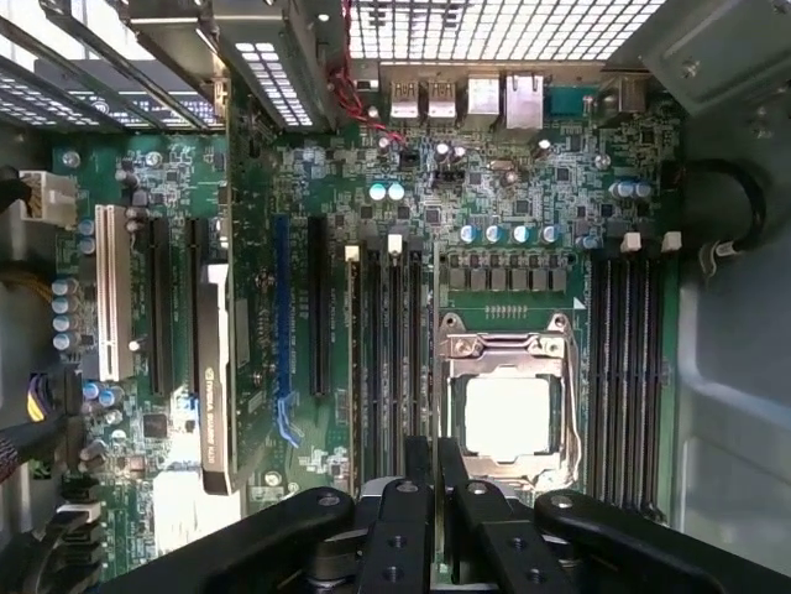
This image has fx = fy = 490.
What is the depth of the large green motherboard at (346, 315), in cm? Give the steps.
Real span ≈ 30.8 cm
Endpoints: (82, 349), (675, 275)
Span in pixels = √((675 - 82)² + (349 - 275)²) = 598 px
Distance = focal length · real span / span in pixels = 490 · 30.8 / 598 = 25.2 cm
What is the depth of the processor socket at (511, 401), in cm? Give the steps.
Real span ≈ 6.8 cm
Endpoints: (445, 404), (577, 400)
Span in pixels = √((577 - 445)² + (404 - 400)²) = 132 px
Distance = focal length · real span / span in pixels = 490 · 6.8 / 132 = 25.2 cm
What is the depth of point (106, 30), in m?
0.146
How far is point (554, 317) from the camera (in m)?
0.250
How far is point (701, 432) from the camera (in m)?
0.237
